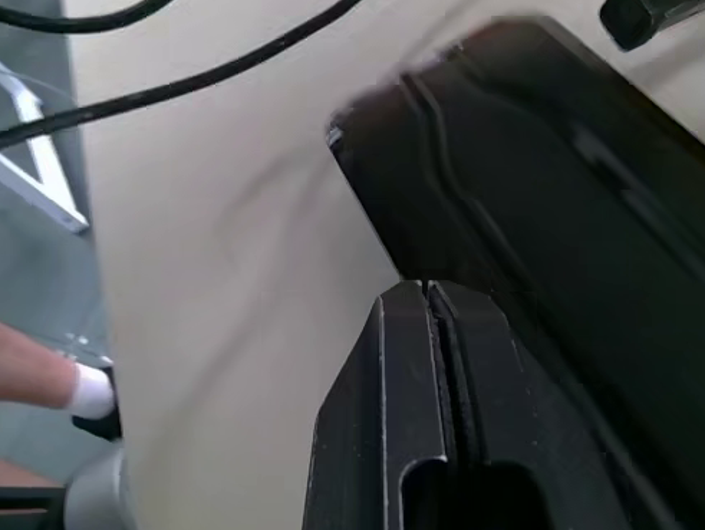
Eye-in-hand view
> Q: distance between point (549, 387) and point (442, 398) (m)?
0.013
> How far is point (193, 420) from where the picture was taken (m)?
0.183
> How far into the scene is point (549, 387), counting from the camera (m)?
0.066
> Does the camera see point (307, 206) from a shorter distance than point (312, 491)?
no
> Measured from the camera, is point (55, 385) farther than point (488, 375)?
yes
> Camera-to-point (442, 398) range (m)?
0.064
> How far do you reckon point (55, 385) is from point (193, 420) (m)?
0.783
